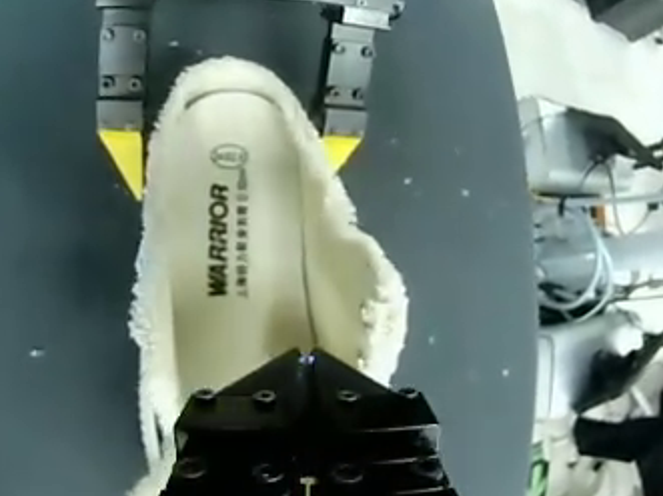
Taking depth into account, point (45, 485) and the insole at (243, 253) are 17.3 centimetres apart.
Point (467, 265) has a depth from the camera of 26.9 centimetres.
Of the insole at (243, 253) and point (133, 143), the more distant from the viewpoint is the insole at (243, 253).
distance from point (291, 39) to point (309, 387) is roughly 21.5 centimetres
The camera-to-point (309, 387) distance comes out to 9.6 centimetres.
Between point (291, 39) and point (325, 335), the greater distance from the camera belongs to point (291, 39).
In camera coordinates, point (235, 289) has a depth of 18.3 centimetres.
